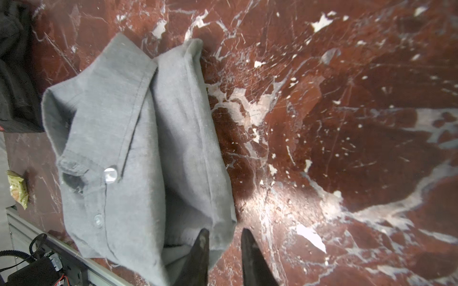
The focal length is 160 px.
you're the gripper. is the white button at <110, 172> less than 4 cm from your fingertips? (Y/N) N.
Which way should you move, and how far in each direction, so you point directly at the light grey shirt at <129, 126> (cm)? Move 7.5 cm to the left and 4.0 cm up to align with the light grey shirt at <129, 126>.
What is the remaining forward travel for the fingers to reach the light grey shirt at <129, 126> (cm)? Something like 6.4 cm.
